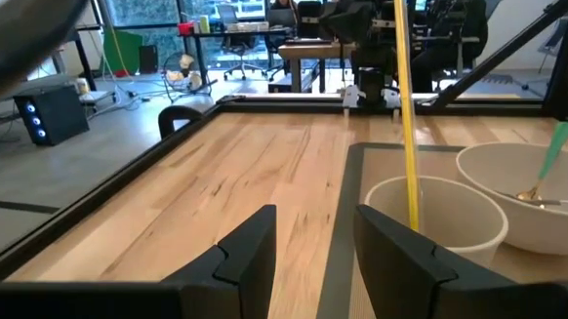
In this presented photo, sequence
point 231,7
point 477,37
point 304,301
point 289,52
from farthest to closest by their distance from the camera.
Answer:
point 231,7 > point 477,37 > point 289,52 > point 304,301

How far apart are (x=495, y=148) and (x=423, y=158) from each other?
0.14 meters

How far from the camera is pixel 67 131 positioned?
10.858 ft

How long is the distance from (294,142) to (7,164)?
334.0 centimetres

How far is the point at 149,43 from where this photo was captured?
4815 millimetres

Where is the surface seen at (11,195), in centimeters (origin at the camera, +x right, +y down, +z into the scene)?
(-198.9, 26.4, 230.3)

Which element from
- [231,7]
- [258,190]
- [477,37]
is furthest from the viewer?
[231,7]

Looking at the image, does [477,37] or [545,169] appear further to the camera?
[477,37]

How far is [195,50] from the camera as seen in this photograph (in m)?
4.76

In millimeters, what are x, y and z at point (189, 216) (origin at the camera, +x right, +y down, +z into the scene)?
(-119, 72, 400)

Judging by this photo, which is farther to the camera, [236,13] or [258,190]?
[236,13]

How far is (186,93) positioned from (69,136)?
167.5 cm

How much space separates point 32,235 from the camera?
1.168ft

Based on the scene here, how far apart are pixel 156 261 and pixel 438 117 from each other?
61.7cm

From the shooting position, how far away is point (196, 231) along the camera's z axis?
0.37 m

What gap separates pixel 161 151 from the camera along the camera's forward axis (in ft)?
1.88

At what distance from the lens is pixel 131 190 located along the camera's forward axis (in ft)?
1.53

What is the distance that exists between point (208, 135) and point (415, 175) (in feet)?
1.65

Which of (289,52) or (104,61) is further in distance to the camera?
(104,61)

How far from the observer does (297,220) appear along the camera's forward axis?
375 mm

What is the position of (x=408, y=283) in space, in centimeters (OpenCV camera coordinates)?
(2.7, 2.7, 6.8)

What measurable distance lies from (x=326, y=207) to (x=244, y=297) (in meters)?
0.34

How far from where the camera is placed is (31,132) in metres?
3.15
